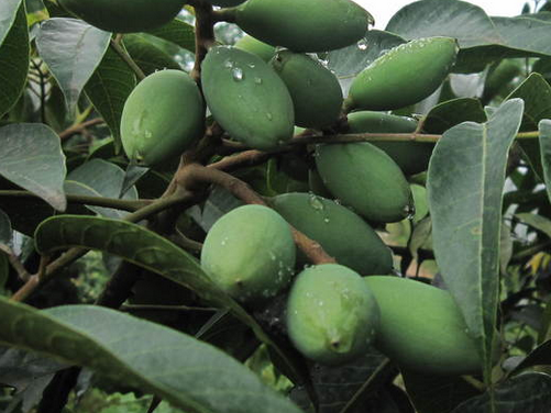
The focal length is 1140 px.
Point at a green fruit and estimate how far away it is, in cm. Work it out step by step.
Location: (302, 19)
Endpoints: (233, 13), (370, 23)
Apparent size = √((370 - 233)² + (23 - 13)²) = 137 px
Physical size ≈ 4.4 cm
Depth = focal length · physical size / apparent size = 1140 · 4.4 / 137 = 36.6 cm
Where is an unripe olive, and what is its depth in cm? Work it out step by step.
Location: (250, 253)
Endpoints: (245, 300), (253, 204)
Apparent size = √((253 - 245)² + (300 - 204)²) = 96 px
Physical size ≈ 2.7 cm
Depth = focal length · physical size / apparent size = 1140 · 2.7 / 96 = 32.1 cm
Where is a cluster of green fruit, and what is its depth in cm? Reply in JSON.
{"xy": [274, 115], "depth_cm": 35.2}
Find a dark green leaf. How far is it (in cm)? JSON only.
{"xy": [141, 367], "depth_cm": 25.5}
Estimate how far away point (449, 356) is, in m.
0.322
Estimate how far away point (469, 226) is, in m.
0.305
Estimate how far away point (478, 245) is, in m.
0.300
